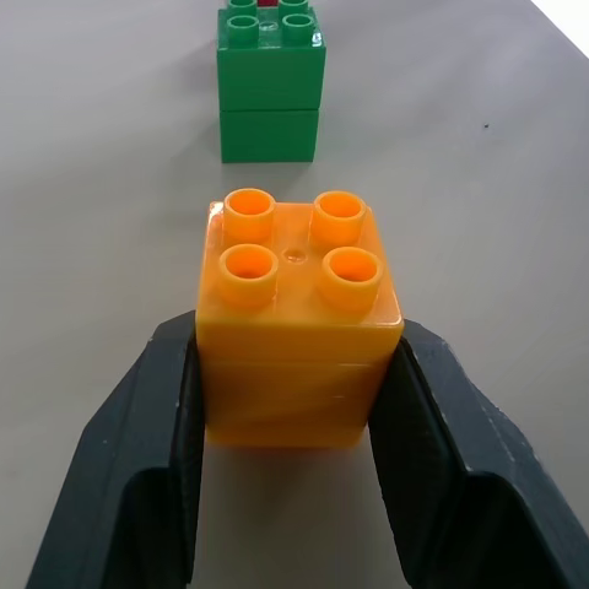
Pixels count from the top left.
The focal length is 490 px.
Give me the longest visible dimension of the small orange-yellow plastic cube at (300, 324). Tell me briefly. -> Lengthwise, the small orange-yellow plastic cube at (300, 324) comes in at around 1.8 inches.
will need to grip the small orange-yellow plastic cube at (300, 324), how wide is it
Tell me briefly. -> In reality, the small orange-yellow plastic cube at (300, 324) is 1.2 inches wide.
